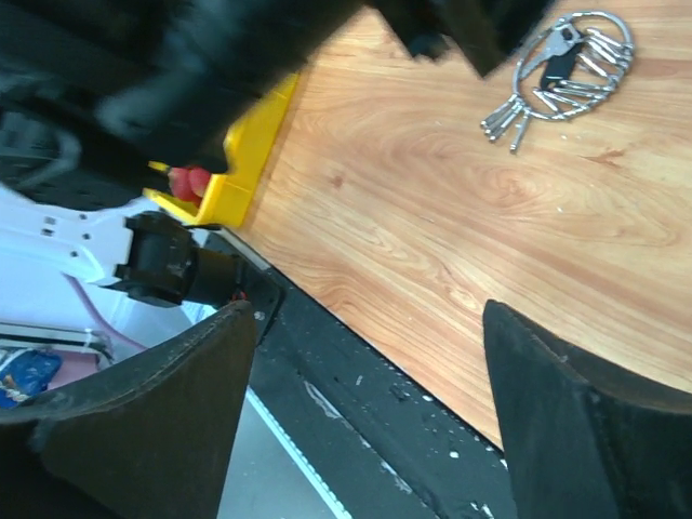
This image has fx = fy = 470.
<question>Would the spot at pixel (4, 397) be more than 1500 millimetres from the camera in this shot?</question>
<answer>no</answer>
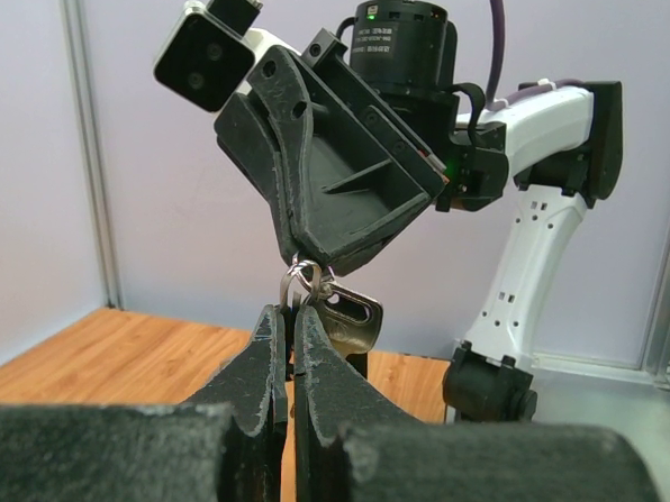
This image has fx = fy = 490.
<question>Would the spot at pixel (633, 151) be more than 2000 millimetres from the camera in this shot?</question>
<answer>no</answer>
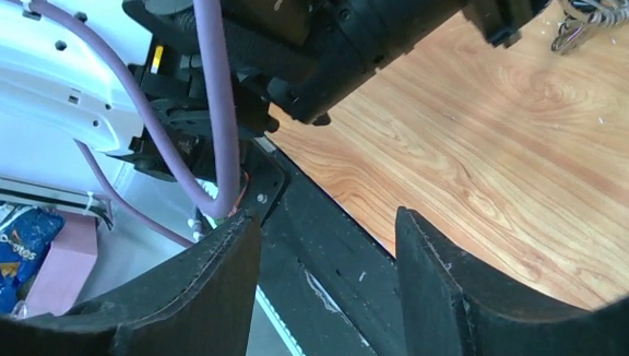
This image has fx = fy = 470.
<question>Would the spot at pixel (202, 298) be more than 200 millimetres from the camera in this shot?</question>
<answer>no</answer>
